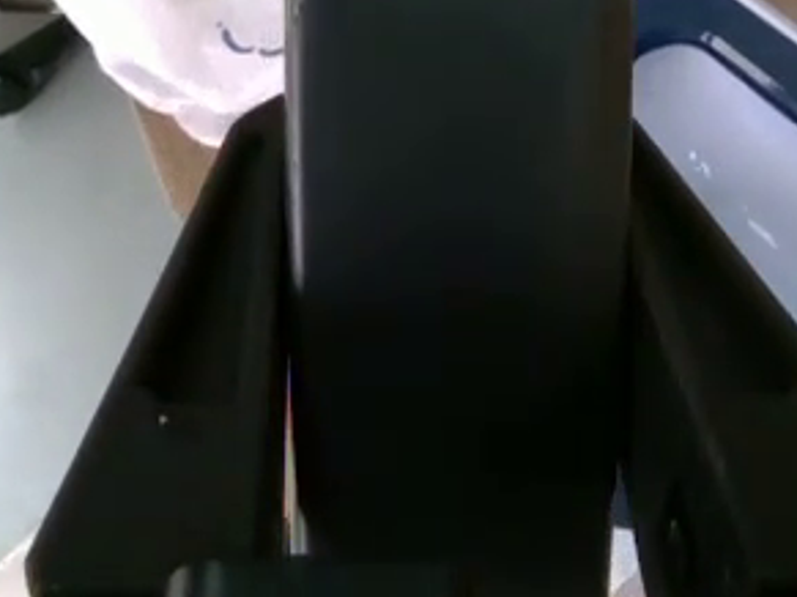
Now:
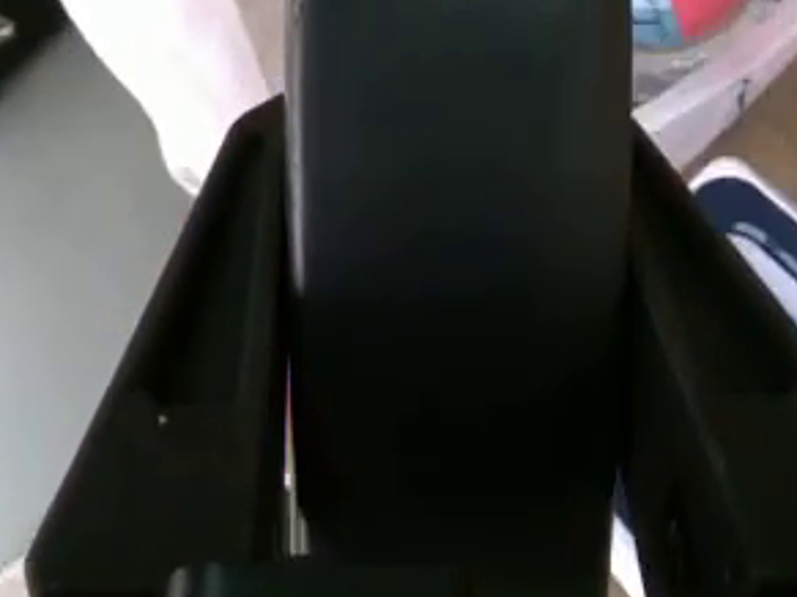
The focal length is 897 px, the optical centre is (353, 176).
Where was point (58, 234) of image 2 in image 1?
[104, 208]
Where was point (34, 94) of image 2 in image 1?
[86, 71]
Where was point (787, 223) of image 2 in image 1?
[743, 21]
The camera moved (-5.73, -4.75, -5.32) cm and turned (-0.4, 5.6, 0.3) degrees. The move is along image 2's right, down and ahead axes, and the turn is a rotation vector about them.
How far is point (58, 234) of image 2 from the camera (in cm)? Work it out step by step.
Match in image 1: (104, 208)
Lens distortion: small
With the camera's turn undone = (104, 208) rotated by (0.4, -5.6, -0.3) degrees = (7, 204)
Shift in x = 7 − 58 = -51 px
Pixels from centre = 7 − 353 = -346 px
Depth = (focal length × move right − pixels from centre × move ahead) ÷ shift = (897 × (-5.73) − (-346) × (-5.32)) ÷ (-51) = (-5139.81 − 1840.72) ÷ (-51) = -6980.53 ÷ (-51) = 136.9 cm
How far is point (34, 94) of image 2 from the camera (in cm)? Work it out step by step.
Match in image 1: (86, 71)
Lens distortion: small
With the camera's turn undone = (86, 71) rotated by (0.4, -5.6, -0.3) degrees = (-13, 63)
Shift in x = -13 − 34 = -47 px
Pixels from centre = -13 − 353 = -366 px
Depth = (focal length × move right − pixels from centre × move ahead) ÷ shift = (897 × (-5.73) − (-366) × (-5.32)) ÷ (-47) = (-5139.81 − 1947.12) ÷ (-47) = -7086.93 ÷ (-47) = 150.8 cm
